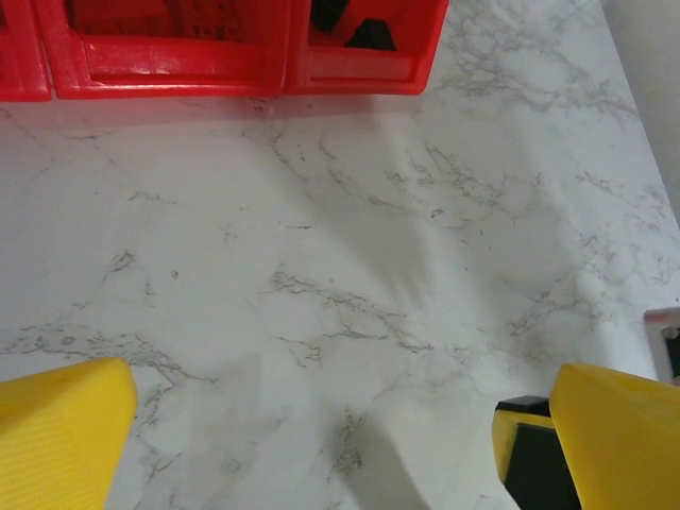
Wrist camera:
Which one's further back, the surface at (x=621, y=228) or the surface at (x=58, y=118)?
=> The surface at (x=621, y=228) is further away.
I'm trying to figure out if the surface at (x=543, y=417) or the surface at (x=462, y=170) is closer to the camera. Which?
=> Going with the surface at (x=543, y=417).
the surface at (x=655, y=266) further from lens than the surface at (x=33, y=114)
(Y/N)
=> Y
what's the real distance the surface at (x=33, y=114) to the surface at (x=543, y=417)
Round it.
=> That's roughly 31 cm.
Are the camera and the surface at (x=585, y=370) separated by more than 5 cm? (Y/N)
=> Y
